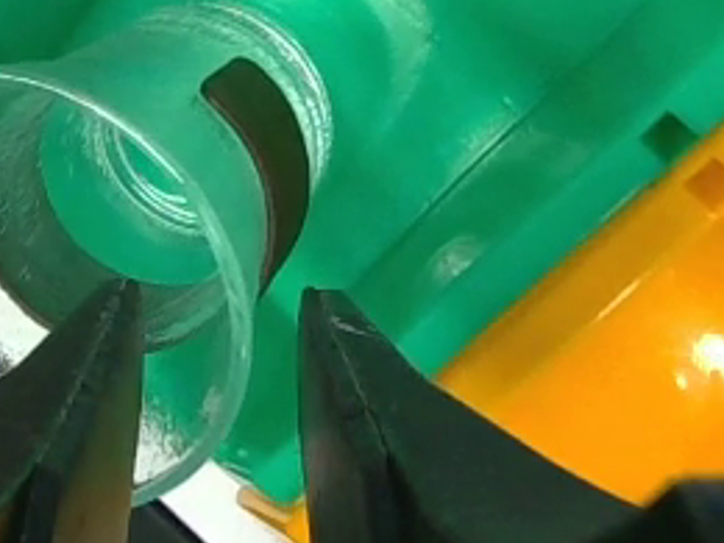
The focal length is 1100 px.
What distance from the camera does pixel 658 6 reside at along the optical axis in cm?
22.8

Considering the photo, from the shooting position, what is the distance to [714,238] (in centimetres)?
26.4

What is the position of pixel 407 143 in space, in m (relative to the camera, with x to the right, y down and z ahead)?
(0.011, -0.032, 0.271)

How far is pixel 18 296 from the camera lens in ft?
0.758

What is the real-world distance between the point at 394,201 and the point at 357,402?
0.178 m

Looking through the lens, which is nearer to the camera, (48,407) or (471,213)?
(48,407)

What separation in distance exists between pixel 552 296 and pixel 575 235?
11 mm

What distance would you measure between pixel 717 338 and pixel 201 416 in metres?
0.142

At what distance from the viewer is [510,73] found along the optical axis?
26.0cm

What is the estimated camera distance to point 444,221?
0.252m

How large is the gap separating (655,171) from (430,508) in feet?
0.404

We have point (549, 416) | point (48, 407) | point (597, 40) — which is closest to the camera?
point (48, 407)

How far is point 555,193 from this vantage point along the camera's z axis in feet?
0.633

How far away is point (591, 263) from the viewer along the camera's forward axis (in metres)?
0.191

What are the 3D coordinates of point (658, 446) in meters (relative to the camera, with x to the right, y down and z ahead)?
(0.073, 0.043, 0.288)

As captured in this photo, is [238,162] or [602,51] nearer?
[238,162]

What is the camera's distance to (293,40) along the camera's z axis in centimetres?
26.5

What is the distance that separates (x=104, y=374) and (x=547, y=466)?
45mm

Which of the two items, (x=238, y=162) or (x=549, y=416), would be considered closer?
(x=238, y=162)

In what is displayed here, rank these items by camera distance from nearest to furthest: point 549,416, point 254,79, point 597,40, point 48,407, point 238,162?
point 48,407
point 238,162
point 254,79
point 597,40
point 549,416

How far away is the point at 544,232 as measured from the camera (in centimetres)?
19.3

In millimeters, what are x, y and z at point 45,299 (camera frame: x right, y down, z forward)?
(-68, 6, 231)

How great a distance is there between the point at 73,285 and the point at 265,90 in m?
0.063
